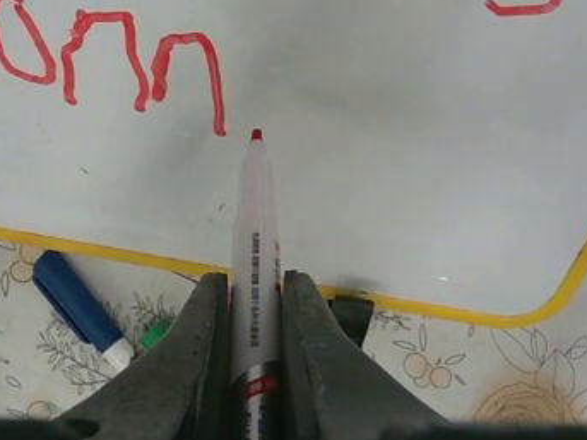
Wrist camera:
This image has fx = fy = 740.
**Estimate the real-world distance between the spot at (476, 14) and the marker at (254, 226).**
3.6 in.

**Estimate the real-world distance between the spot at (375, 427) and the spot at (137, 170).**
6.7 in.

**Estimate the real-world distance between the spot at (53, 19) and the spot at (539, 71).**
5.2 in.

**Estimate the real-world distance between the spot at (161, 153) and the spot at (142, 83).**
1.0 in.

